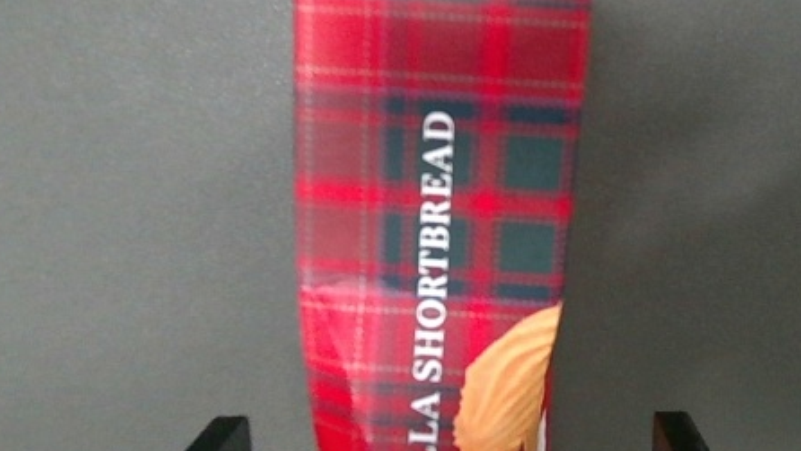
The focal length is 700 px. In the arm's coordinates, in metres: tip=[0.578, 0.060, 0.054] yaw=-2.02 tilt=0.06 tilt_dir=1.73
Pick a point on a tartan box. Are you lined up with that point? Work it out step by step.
Tartan box: pixel (440, 295)
Where the gripper would land: (447, 419)
Gap right in the picture ~ 0.006 m
Gap up in the picture ~ 0.050 m
Picture right, in the arm's axes = (cos(yaw), sin(yaw)) = (cos(-2.02), sin(-2.02)) = (-0.434, -0.901)
Picture up, in the arm's axes = (-sin(yaw), cos(yaw)) = (0.901, -0.434)
Move = gap right * picture right + gap up * picture up = 0.006 * (-0.434, -0.901) + 0.050 * (0.901, -0.434) = (0.042, -0.027) m
Target = tip + move = (0.578, 0.060) + (0.042, -0.027) = (0.620, 0.033) m
Length of the move = sqrt(0.042**2 + (-0.027)**2) = 0.050 m
Lined up (within 0.02 m)? 0.050 >= 0.02, so no
